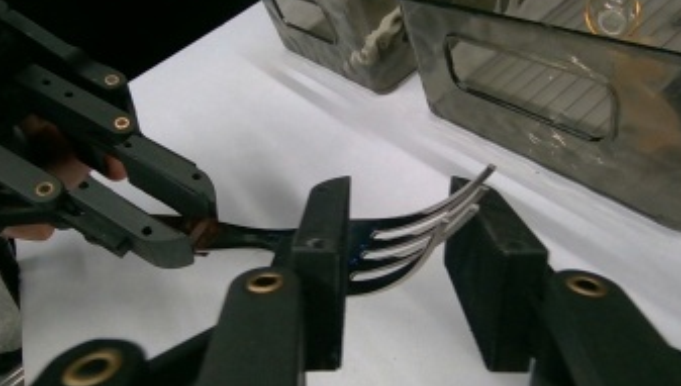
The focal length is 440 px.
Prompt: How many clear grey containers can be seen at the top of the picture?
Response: There are two clear grey containers.

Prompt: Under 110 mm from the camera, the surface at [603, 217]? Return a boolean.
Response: False

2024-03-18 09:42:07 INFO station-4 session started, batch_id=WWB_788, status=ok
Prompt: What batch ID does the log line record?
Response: The batch ID is WWB_788.

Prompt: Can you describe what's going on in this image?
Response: A fork is held by a dark gripper on the left over a white surface, with another gripper's jaws around its pronged end and see-through grey bins behind.

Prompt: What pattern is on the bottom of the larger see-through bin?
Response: Parallel lines or ridges

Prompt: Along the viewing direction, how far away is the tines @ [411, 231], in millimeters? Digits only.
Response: 88

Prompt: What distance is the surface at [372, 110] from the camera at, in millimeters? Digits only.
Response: 287

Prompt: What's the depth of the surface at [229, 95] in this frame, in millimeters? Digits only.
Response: 375

